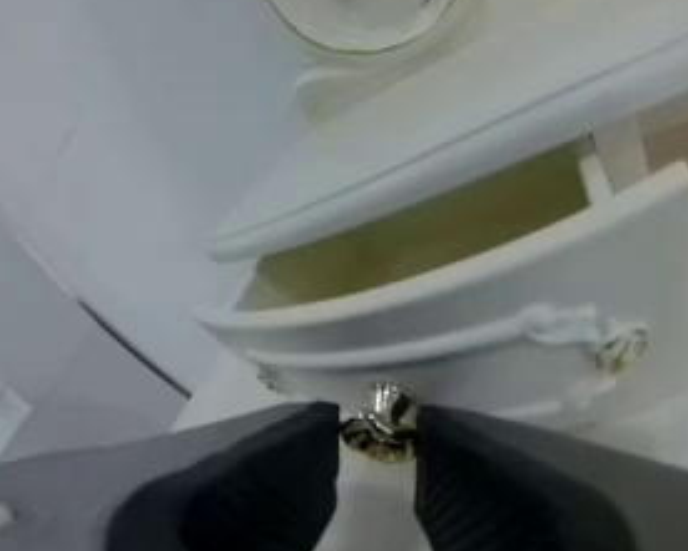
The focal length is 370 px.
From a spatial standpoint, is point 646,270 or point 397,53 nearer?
point 646,270

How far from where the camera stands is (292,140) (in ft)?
1.008

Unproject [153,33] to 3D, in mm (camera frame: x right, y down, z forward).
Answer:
(-173, -206, 273)

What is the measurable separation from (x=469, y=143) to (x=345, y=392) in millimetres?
86

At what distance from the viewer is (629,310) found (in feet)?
0.260

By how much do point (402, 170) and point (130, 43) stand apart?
340 mm

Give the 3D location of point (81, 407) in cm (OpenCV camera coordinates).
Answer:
(-60.1, 31.4, 77.0)

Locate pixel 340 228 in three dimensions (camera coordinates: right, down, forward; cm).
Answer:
(-0.1, -1.5, 11.6)

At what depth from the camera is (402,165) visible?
9.8 centimetres

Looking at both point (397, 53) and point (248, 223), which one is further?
point (397, 53)

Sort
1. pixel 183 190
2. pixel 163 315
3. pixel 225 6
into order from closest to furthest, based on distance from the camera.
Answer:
pixel 225 6 < pixel 183 190 < pixel 163 315

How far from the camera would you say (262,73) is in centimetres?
27.0

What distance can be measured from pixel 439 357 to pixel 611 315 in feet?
0.153

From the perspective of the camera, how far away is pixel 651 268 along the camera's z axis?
71mm

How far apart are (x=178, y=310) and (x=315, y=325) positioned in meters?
0.574

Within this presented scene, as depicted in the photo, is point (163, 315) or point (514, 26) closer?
point (514, 26)

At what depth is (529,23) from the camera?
6.07 inches

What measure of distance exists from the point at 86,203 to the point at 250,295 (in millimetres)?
494

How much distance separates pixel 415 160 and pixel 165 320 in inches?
26.88

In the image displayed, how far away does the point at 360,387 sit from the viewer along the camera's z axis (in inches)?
4.65

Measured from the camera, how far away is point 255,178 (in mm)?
352

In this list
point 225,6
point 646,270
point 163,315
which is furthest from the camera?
point 163,315

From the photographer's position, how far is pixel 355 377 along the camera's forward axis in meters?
0.117
